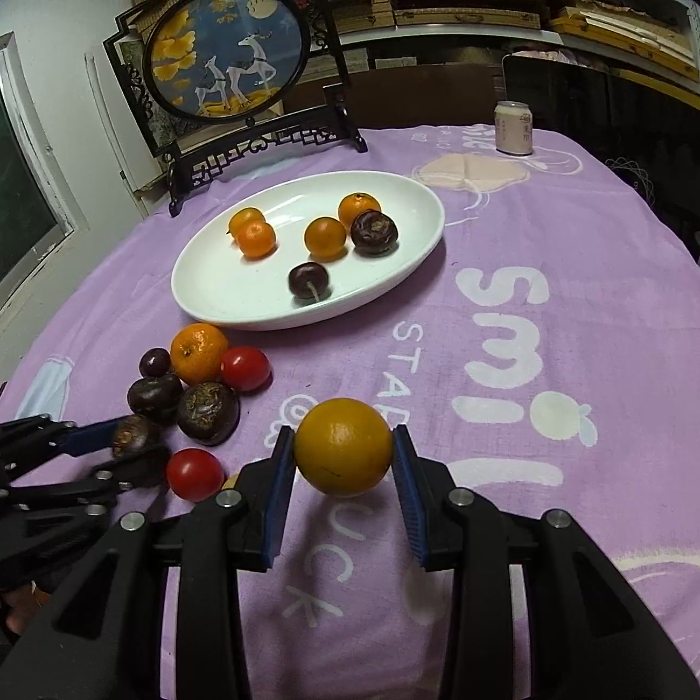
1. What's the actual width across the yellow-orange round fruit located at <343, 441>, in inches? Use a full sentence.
For the yellow-orange round fruit located at <343, 441>, the width is 1.3 inches.
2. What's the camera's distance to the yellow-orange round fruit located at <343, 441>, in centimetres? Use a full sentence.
The yellow-orange round fruit located at <343, 441> sits 10.5 centimetres from the camera.
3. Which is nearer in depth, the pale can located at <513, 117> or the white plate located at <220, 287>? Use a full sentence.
Of the pale can located at <513, 117> and the white plate located at <220, 287>, the one in front from the camera's view is the white plate.
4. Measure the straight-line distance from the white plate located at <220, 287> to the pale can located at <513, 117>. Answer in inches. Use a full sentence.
From the white plate located at <220, 287> to the pale can located at <513, 117> it is 19.6 inches.
